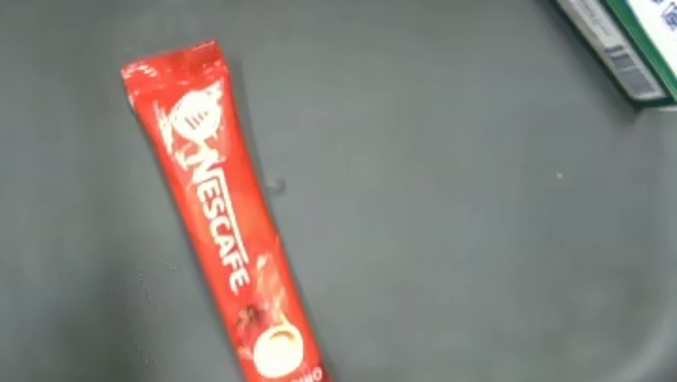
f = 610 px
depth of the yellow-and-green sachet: not in view
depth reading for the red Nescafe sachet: 209 mm
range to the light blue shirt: no light blue shirt visible
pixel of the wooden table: not in view
